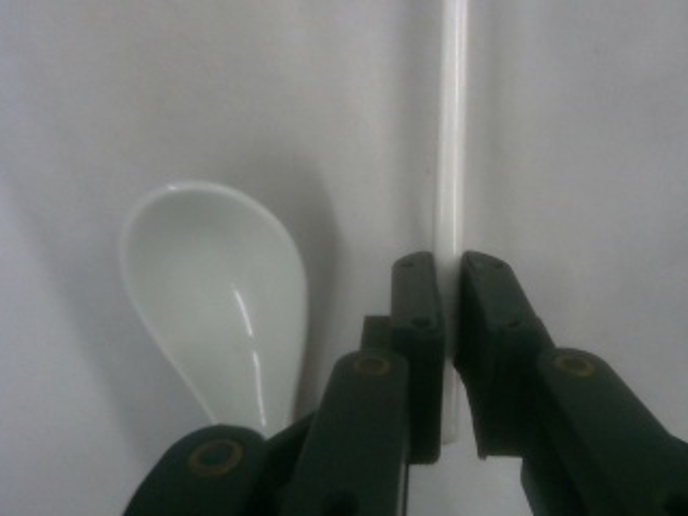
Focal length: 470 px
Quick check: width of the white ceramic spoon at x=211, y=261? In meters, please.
Something like 0.056 meters.
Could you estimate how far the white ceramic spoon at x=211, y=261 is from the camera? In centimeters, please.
About 11.1 centimeters from the camera.
